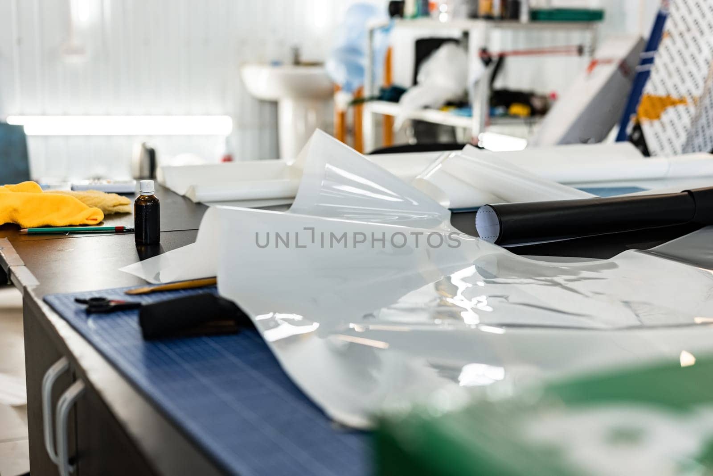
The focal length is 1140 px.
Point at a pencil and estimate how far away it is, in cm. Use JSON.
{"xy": [81, 229], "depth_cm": 186.3}
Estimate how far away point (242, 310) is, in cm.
141.6
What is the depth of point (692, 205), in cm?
190.1
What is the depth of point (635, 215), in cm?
186.3
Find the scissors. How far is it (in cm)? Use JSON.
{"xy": [106, 304], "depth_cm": 145.7}
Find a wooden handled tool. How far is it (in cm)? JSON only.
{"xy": [174, 286], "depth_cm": 153.2}
